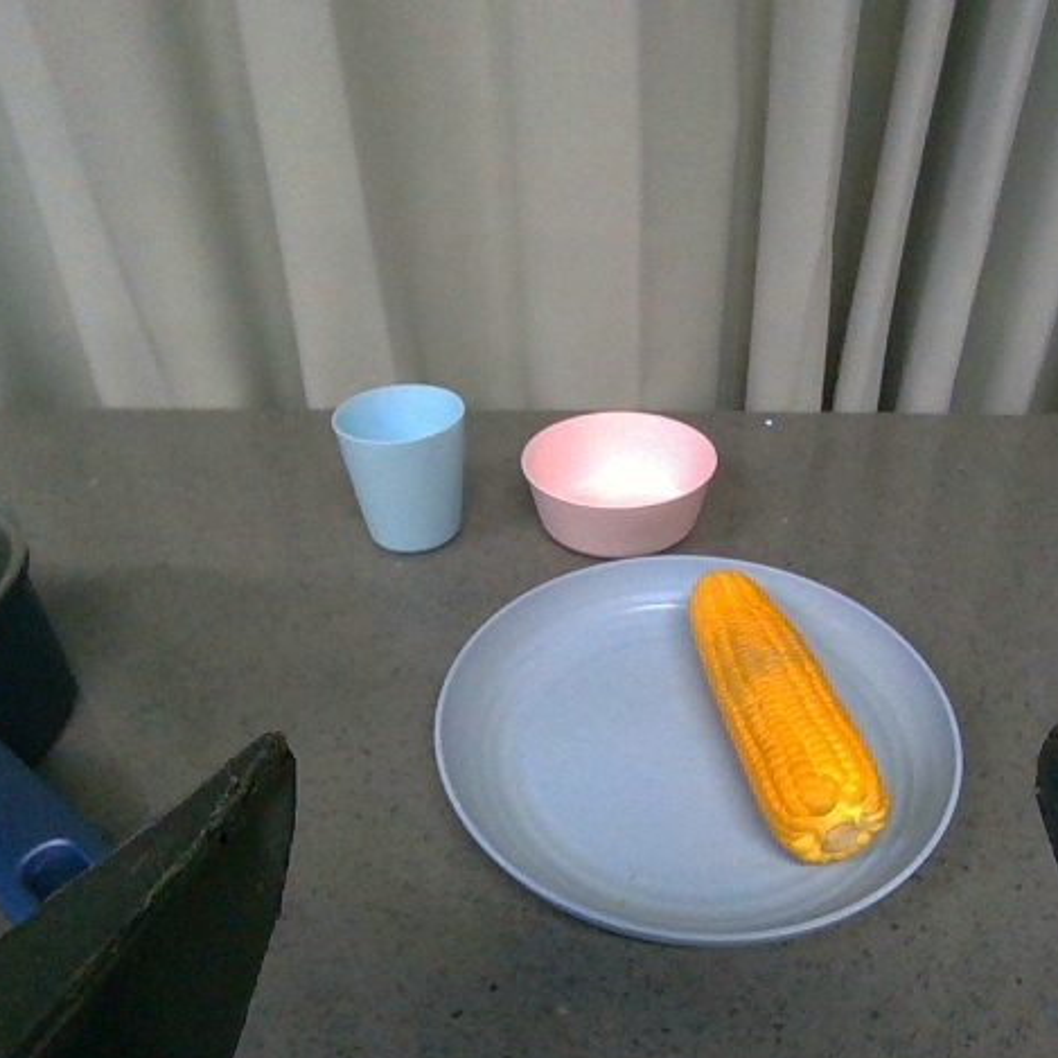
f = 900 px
Which way would a fan aimed from the corn at the pot handle push the air, right or left as seen by the camera?
left

To set a block down between the corn and the pot handle in the image, which side of the corn should it go on, right or left?
left

